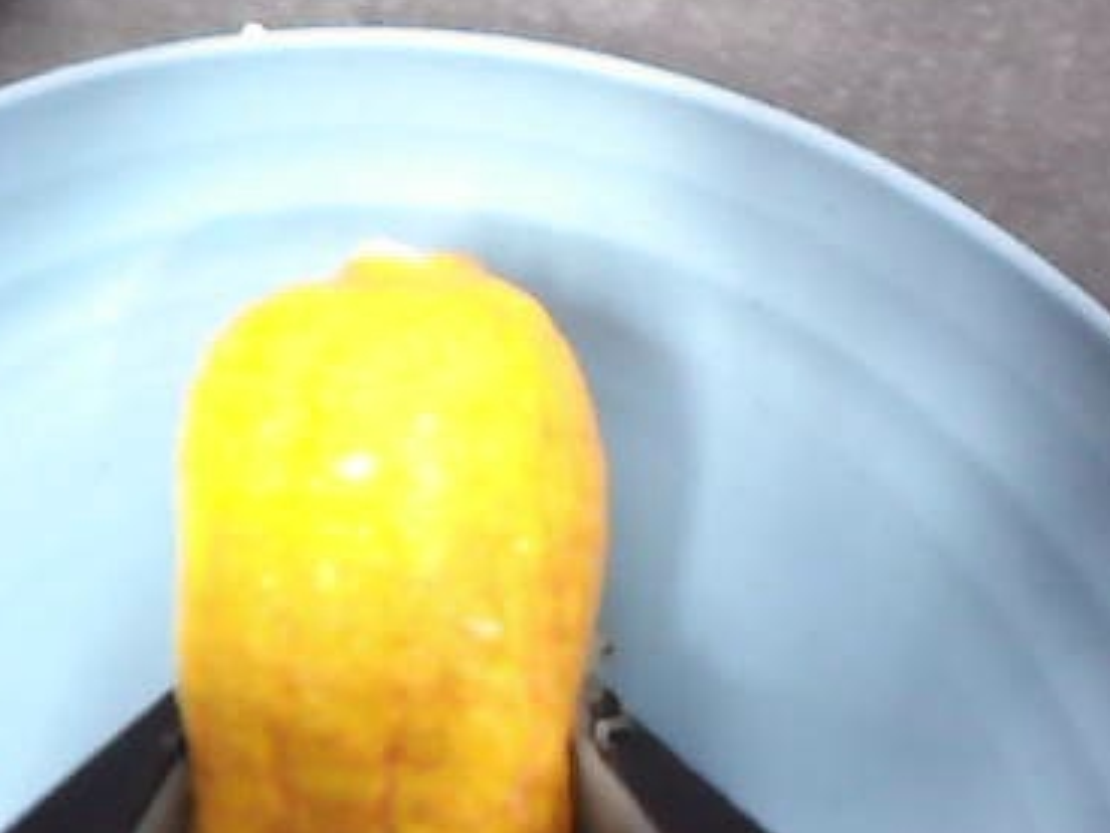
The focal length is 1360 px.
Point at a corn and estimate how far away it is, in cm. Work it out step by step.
Position in the image: (387, 614)
Edges: (182, 719), (577, 719)
Size in pixels = 577 − 182 = 395 px
Physical size ≈ 3.3 cm
Depth = focal length × physical size / size in pixels = 1360 × 3.3 / 395 = 11.4 cm
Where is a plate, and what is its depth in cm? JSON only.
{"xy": [903, 496], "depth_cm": 13.8}
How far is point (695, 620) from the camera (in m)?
0.140
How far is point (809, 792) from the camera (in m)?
0.135
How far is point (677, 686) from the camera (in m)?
0.139
